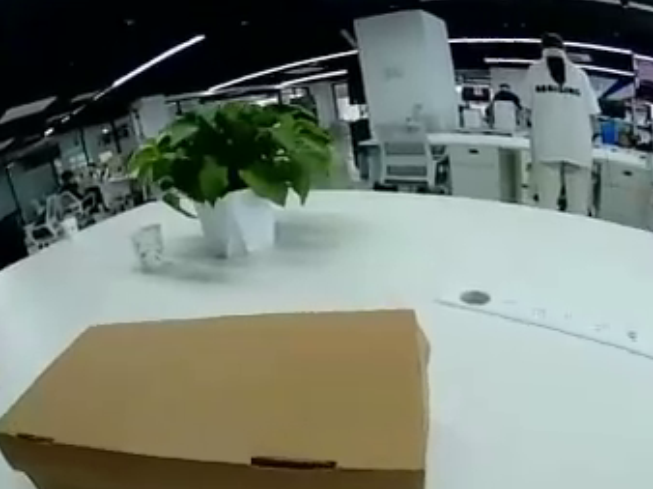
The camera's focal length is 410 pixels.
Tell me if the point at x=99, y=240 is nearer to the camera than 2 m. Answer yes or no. yes
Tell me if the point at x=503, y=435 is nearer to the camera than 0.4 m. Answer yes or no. yes
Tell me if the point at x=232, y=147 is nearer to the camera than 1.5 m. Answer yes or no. yes
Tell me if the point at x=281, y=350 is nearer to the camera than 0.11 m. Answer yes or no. no
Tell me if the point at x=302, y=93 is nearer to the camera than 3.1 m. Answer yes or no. no
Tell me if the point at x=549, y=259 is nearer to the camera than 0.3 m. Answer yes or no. no
